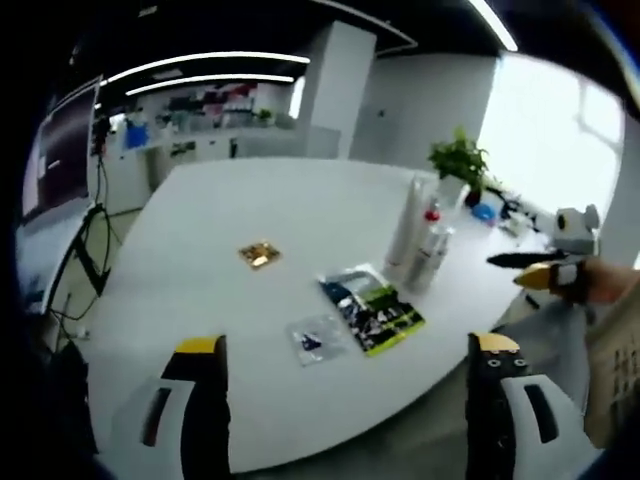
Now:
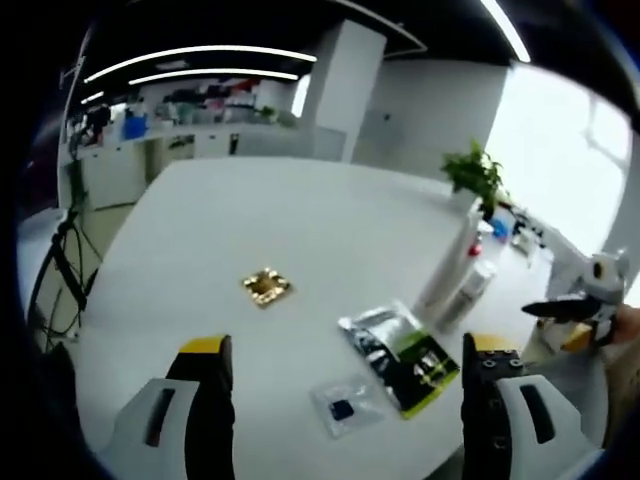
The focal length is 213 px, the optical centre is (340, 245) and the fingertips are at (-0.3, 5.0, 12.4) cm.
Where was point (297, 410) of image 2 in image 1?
[274, 341]
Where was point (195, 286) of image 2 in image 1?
[201, 257]
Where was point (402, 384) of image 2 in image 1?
[367, 327]
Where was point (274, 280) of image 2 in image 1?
[267, 249]
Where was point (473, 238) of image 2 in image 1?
[429, 205]
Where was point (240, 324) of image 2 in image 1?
[236, 283]
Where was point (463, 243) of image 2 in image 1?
[415, 206]
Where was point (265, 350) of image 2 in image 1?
[254, 298]
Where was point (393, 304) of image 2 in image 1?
[364, 266]
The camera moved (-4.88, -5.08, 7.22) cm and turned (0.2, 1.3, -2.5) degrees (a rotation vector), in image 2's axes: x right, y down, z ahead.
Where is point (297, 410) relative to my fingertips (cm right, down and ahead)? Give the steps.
Match in image 1: (274, 341)
Lens distortion: too large to triangulate
Estimated depth ~ 16.5 cm
Right of the camera ~ -4.4 cm
Down from the camera ~ 16.7 cm
From the fingertips = (right, down, depth) - fingertips = (-4.4, 16.7, 16.5) - (-0.3, 5.0, 12.4) = (-4.1, 11.7, 4.1) cm
Would the fingertips close on that exact spot? no
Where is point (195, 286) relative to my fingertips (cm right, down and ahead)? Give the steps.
Match in image 1: (201, 257)
Lens distortion: too large to triangulate
Estimated depth ~ 25.5 cm
Right of the camera ~ -21.4 cm
Down from the camera ~ 6.0 cm
From the fingertips = (right, down, depth) - fingertips = (-21.4, 6.0, 25.5) - (-0.3, 5.0, 12.4) = (-21.1, 1.0, 13.1) cm
Would the fingertips close on that exact spot? no
